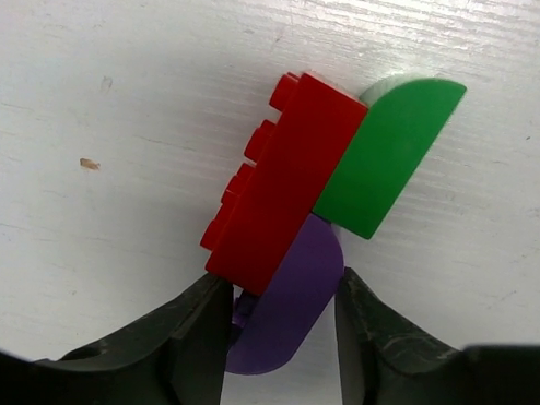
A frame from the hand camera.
Query: If the green rounded lego located at [389, 153] were exchanged with the purple rounded lego located at [285, 306], would the green rounded lego located at [389, 153] have to travel rightward in the camera's view?
Result: No
Query: Starting at the red lego located at [285, 180] and applying the offset to the green rounded lego located at [389, 153] twice, on which side of the green rounded lego located at [389, 153] do you land, right or left?
Result: Right
Query: Which is nearer to bumping into the bottom border of the picture: the purple rounded lego located at [285, 306] or the green rounded lego located at [389, 153]?
Result: The purple rounded lego
